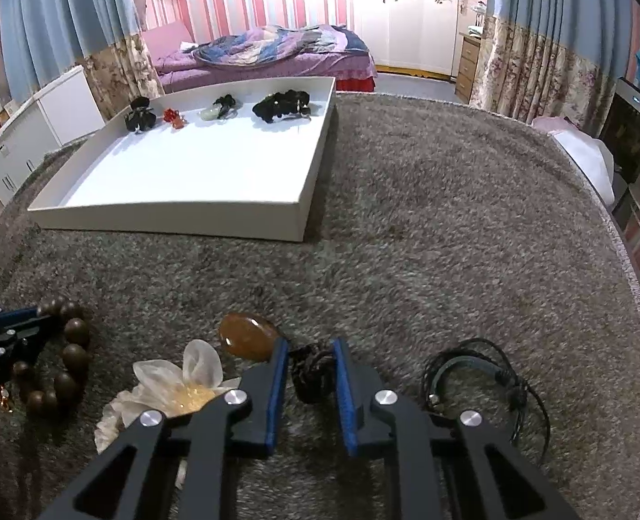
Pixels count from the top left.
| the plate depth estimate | can't see any plate |
| estimated depth of the amber stone | 12.9 centimeters |
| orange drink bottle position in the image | not in view |
